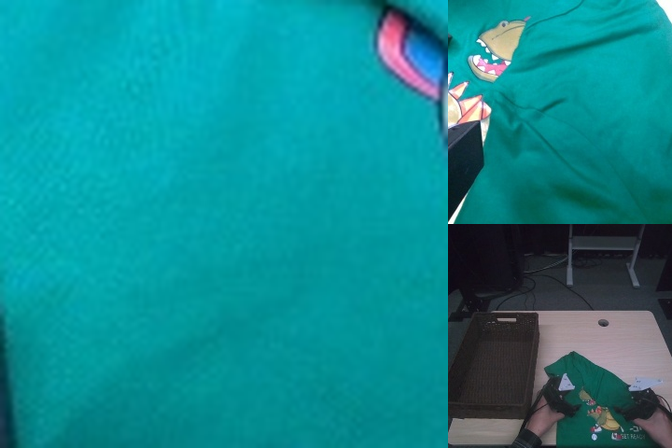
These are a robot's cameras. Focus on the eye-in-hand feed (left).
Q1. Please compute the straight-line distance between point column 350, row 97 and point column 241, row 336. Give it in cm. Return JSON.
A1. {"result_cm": 3.2}

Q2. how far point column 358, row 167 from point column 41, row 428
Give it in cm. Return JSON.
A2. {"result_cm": 4.2}

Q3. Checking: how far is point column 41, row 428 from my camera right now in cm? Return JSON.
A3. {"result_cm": 9.1}

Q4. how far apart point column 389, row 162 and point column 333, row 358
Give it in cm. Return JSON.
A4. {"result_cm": 2.4}

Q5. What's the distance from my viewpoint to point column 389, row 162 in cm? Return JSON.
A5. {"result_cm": 10.2}

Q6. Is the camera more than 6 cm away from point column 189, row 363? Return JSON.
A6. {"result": true}

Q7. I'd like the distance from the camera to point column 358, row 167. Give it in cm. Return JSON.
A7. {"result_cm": 10.2}

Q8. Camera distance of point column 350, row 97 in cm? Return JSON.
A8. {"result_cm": 10.7}

